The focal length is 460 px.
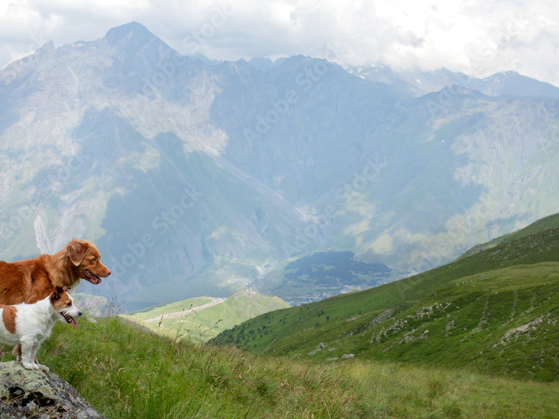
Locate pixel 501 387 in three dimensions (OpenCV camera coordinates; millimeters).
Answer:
(11620, 9479, 25172)

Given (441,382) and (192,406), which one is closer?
(192,406)

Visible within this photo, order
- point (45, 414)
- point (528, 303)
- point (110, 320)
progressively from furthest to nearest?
point (528, 303), point (110, 320), point (45, 414)

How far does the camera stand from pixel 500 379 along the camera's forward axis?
30673 millimetres

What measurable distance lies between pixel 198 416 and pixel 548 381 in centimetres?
4978

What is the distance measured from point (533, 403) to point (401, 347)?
60146 millimetres

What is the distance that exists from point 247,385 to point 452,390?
12.7 metres

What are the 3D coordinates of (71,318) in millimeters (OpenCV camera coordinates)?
(-2371, 1250, 4968)

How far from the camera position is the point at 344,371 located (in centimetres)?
1563

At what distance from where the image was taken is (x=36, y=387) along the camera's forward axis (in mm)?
4118

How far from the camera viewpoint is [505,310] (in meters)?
75.6

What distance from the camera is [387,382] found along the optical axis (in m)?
15.9

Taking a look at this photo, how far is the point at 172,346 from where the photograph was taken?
33.3 feet

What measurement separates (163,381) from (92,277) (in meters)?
1.72

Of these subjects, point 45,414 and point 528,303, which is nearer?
point 45,414

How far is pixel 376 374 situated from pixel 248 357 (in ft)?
22.0

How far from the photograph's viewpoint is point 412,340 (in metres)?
81.2

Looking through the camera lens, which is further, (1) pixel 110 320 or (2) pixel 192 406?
(1) pixel 110 320

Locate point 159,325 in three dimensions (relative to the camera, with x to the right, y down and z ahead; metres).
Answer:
(-2.67, 2.58, 9.86)

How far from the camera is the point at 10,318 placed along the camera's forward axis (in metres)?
4.80

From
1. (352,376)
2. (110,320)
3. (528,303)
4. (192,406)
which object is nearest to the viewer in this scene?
(192,406)

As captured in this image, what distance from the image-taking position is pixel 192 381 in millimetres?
7272

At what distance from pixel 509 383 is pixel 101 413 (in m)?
28.5
